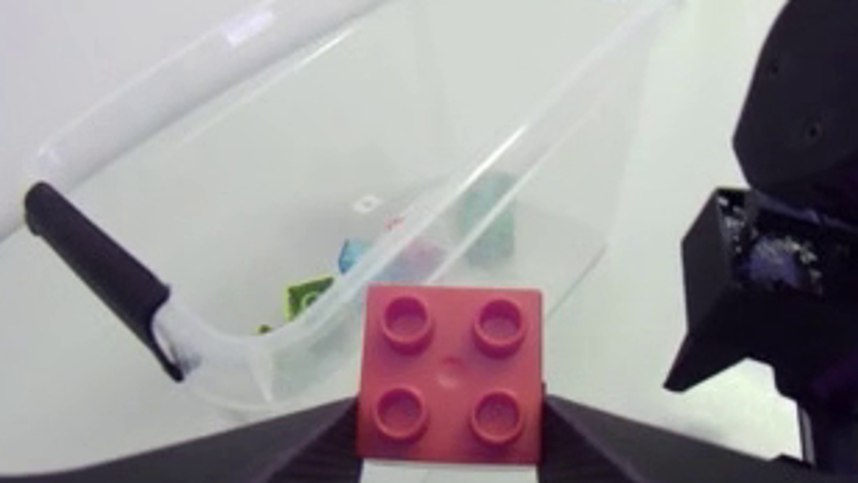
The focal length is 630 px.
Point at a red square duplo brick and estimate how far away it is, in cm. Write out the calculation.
Position in the image: (451, 370)
Edges: (360, 372), (540, 377)
Span in the image = √((540 - 360)² + (377 - 372)²) = 180 px
Physical span ≈ 3.0 cm
Depth = focal length × physical span / span in the image = 630 × 3.0 / 180 = 10.5 cm
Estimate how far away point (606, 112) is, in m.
0.276
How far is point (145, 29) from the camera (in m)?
0.524
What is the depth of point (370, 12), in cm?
35.7
